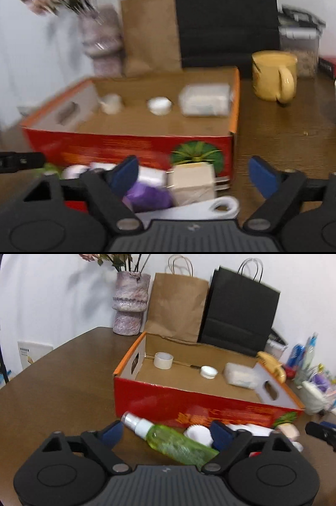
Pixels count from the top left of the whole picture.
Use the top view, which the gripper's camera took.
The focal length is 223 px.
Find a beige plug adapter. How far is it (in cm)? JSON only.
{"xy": [192, 182], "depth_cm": 20.8}
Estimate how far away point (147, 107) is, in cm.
46.1
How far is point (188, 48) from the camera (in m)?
0.57
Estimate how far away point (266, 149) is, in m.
0.30
